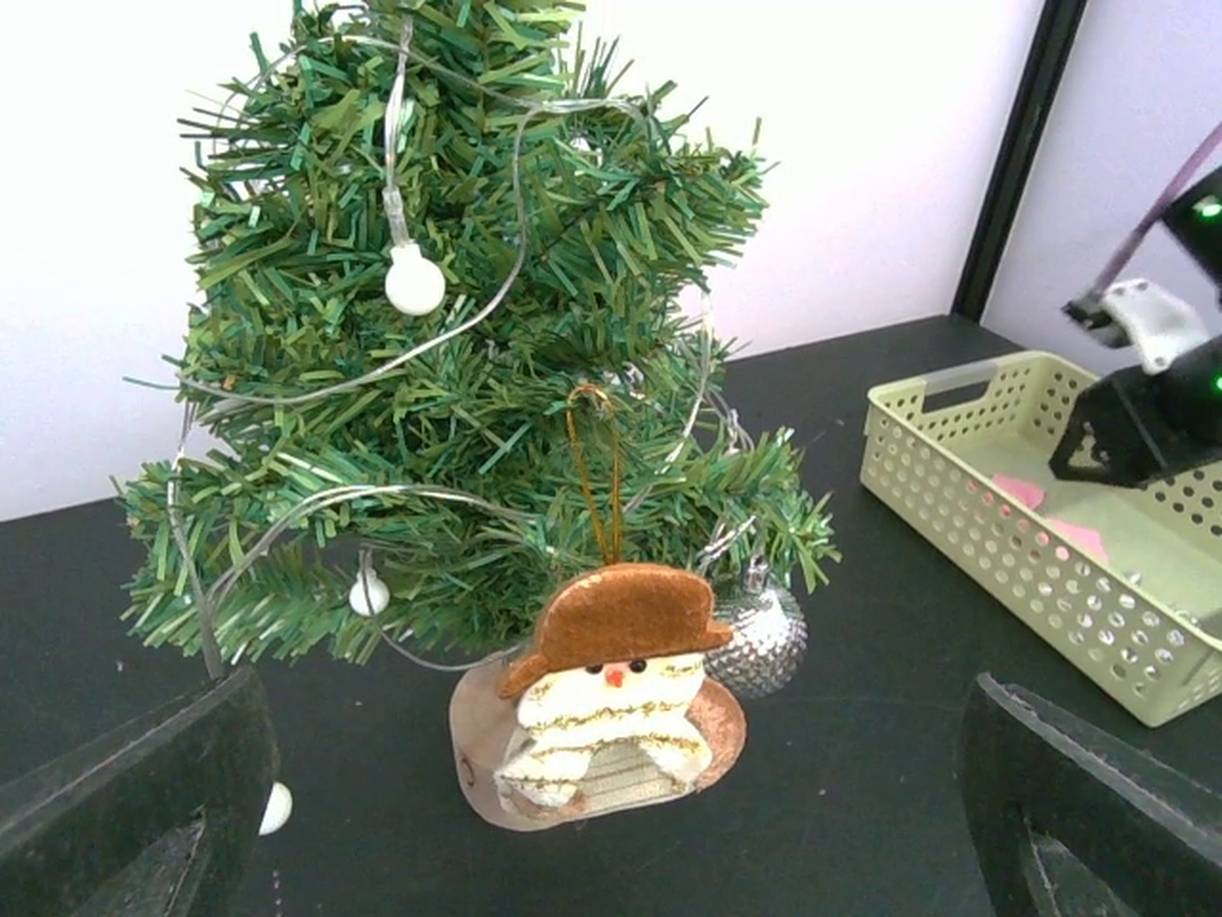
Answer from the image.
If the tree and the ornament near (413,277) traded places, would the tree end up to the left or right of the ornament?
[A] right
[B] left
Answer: [B] left
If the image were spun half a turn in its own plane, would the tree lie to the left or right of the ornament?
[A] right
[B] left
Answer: [B] left
